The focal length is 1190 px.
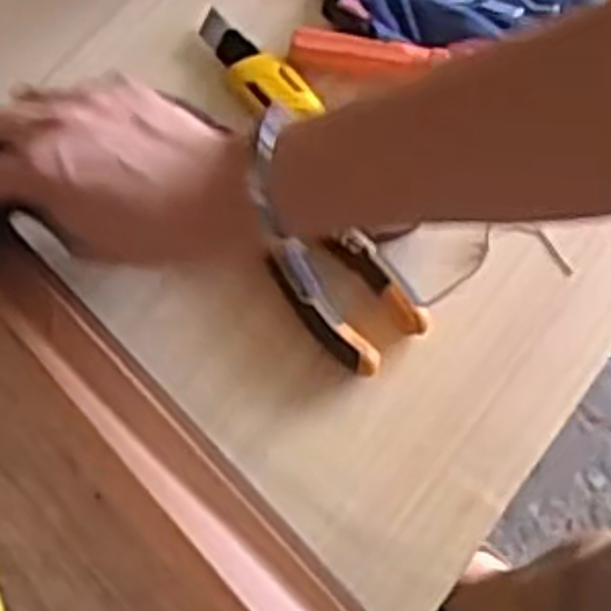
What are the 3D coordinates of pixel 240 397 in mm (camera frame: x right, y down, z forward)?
(-32, 45, 590)

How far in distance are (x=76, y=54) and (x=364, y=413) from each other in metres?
0.25

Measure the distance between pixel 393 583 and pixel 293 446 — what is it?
7.9 cm

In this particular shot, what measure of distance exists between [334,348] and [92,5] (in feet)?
0.81

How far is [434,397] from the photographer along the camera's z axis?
0.60 m

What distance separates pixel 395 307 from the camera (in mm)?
595

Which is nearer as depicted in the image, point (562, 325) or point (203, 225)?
point (203, 225)

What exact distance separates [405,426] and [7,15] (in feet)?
1.03

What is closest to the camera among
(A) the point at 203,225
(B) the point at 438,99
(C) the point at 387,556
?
(B) the point at 438,99

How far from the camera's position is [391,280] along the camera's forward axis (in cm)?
59.4

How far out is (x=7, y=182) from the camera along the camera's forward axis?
1.680 feet

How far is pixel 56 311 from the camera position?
54.6 centimetres

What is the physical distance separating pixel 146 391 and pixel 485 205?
7.24 inches

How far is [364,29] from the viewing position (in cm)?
64.4

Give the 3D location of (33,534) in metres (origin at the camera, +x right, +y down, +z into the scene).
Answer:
(-0.118, 0.099, 0.521)

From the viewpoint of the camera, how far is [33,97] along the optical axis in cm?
53.0

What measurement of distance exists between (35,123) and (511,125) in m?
0.21

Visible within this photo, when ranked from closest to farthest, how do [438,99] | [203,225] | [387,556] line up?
[438,99] < [203,225] < [387,556]

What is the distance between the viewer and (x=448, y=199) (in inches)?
18.27

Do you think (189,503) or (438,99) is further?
(189,503)

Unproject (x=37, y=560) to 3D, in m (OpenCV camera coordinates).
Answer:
(-0.116, 0.110, 0.519)

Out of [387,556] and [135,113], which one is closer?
[135,113]

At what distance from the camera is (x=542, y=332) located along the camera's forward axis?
61.5cm
